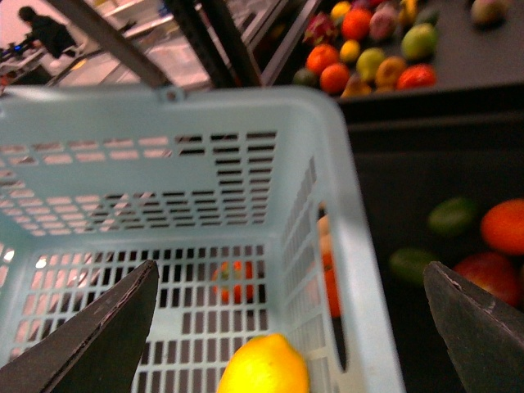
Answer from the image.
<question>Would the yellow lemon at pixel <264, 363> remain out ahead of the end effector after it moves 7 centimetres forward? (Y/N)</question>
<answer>Y</answer>
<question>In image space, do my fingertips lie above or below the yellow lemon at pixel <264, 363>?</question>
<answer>Above</answer>
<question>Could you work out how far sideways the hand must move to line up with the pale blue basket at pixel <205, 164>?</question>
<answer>Left by 5.9 centimetres</answer>
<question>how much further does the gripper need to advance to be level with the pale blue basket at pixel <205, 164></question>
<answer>Approximately 19.6 centimetres</answer>
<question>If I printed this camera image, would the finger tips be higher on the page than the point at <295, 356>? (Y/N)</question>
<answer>Y</answer>
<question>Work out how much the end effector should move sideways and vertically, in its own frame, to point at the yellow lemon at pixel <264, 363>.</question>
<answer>Left by 0.6 centimetres, down by 17.4 centimetres</answer>
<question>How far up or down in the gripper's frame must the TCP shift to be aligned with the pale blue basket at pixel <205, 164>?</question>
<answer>Down by 5.0 centimetres</answer>
